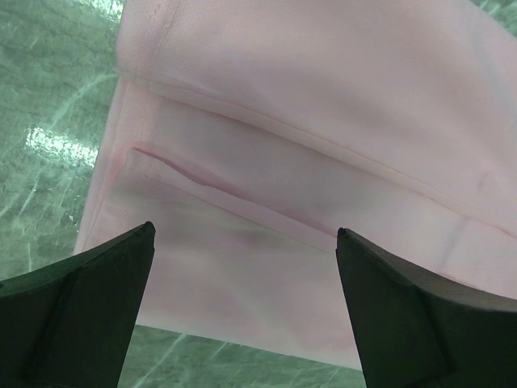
the pink cloth at (x=273, y=124) lateral side vs the fingertips - Right
forward gap from the gripper tips along the tool axis to the pink cloth at (x=273, y=124) - 0.061 m
